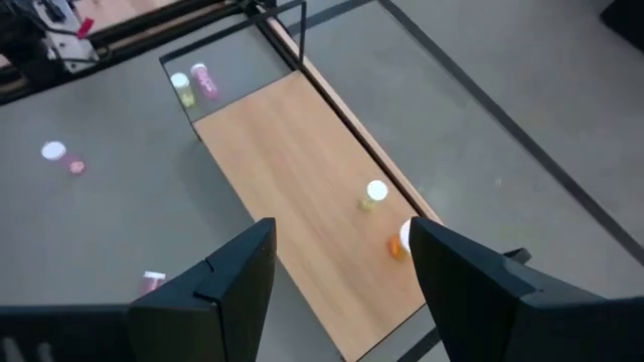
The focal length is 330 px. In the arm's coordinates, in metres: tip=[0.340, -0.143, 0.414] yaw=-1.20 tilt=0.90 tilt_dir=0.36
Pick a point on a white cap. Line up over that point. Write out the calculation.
White cap: at (376, 187)
Where the gripper would land: (324, 341)
Error right in the picture ≈ 0.063 m
Error up in the picture ≈ 0.165 m
Picture right, in the arm's axes = (cos(yaw), sin(yaw)) = (cos(-1.20), sin(-1.20)) = (0.362, -0.932)
Picture up, in the arm's axes = (-sin(yaw), cos(yaw)) = (0.932, 0.362)
Move = error right * picture right + error up * picture up = 0.063 * (0.362, -0.932) + 0.165 * (0.932, 0.362) = (0.177, 0.001) m
New position = tip + move = (0.340, -0.143) + (0.177, 0.001) = (0.517, -0.142) m
Distance to move = sqrt(0.177^2 + 0.001^2) = 0.177 m
Lined up before the move (within 0.02 m)? 0.177 >= 0.02, so no
